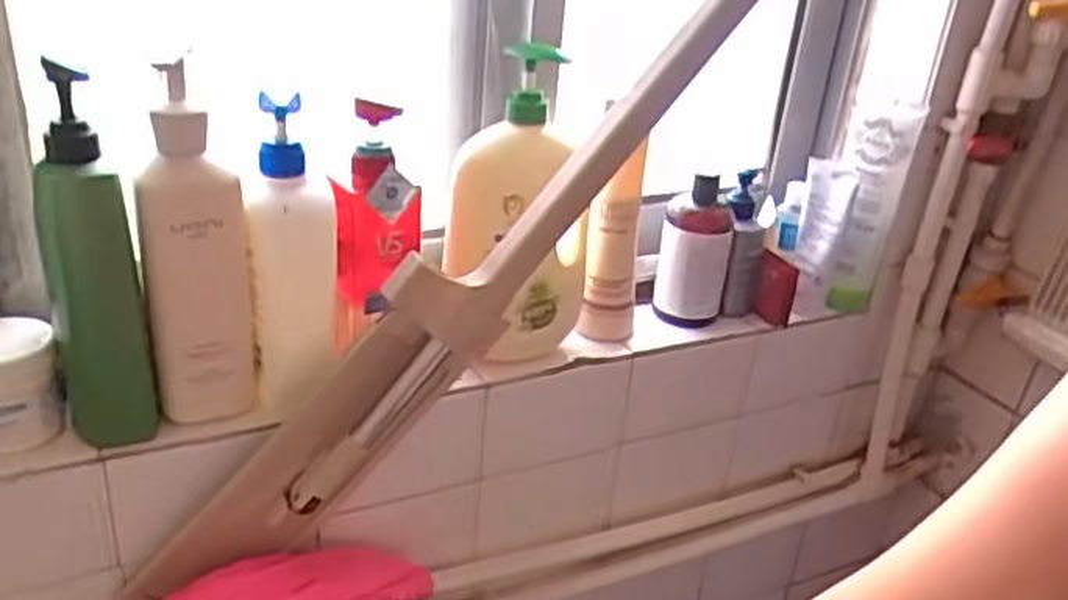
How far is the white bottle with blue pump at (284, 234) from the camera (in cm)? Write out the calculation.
Endpoints: (263, 90), (288, 411)
True size ≈ 25.1 cm
Apparent size = √((288 − 263)² + (411 − 90)²) = 322 px
Focal length ≈ 900 px
Depth = focal length × true size ÷ apparent size = 900 × 25.1 ÷ 322 = 70.2 cm
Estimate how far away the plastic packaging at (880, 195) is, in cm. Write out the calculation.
Endpoints: (897, 104), (833, 311)
True size ≈ 21.9 cm
Apparent size = √((897 − 833)² + (311 − 104)²) = 217 px
Depth = focal length × true size ÷ apparent size = 900 × 21.9 ÷ 217 = 90.8 cm
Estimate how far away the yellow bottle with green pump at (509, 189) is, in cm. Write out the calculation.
Endpoints: (525, 40), (509, 363)
True size ≈ 27.5 cm
Apparent size = √((525 − 509)² + (363 − 40)²) = 323 px
Depth = focal length × true size ÷ apparent size = 900 × 27.5 ÷ 323 = 76.6 cm
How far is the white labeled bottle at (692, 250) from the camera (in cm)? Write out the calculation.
Endpoints: (706, 173), (683, 327)
True size ≈ 15.4 cm
Apparent size = √((706 − 683)² + (327 − 173)²) = 156 px
Depth = focal length × true size ÷ apparent size = 900 × 15.4 ÷ 156 = 88.8 cm
